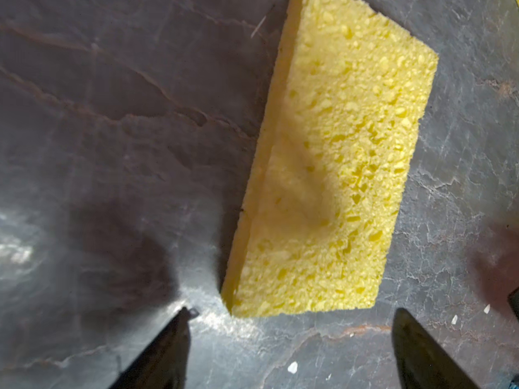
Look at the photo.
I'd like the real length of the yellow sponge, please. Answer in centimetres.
11.8 cm.
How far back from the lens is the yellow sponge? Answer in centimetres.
11.0 cm.
